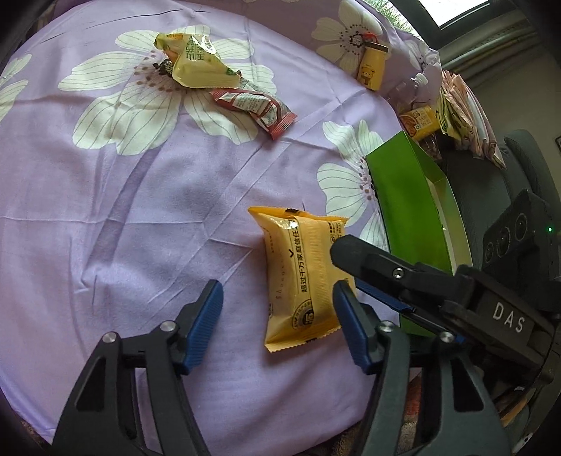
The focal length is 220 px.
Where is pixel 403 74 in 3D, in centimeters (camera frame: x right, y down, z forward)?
(36.0, -45.5, 43.1)

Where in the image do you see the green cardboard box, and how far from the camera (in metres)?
(409, 225), 0.215 metres

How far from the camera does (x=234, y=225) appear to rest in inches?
5.63

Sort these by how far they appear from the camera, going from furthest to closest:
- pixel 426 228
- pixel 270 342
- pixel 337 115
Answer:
pixel 337 115, pixel 426 228, pixel 270 342

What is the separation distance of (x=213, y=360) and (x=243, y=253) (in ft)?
0.234

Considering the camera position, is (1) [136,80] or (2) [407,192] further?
(2) [407,192]

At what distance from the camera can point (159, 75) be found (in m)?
0.144

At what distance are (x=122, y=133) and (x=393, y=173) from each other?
0.285 metres

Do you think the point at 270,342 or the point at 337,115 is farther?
the point at 337,115

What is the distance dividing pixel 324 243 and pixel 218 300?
0.073 meters

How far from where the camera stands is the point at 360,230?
0.707 feet

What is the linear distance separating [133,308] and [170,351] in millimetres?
49

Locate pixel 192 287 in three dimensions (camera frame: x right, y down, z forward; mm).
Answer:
(-52, 34, 115)

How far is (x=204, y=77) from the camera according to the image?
144 millimetres

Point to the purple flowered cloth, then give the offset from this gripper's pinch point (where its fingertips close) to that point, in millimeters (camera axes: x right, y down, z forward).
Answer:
(147, 196), offset (-84, -55, -14)

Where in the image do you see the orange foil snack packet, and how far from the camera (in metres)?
(303, 275), 0.122 metres

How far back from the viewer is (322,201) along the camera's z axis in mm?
198

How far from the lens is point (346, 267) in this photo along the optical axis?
0.352ft

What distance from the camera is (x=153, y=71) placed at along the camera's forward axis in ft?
0.460

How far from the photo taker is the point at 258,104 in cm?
17.1
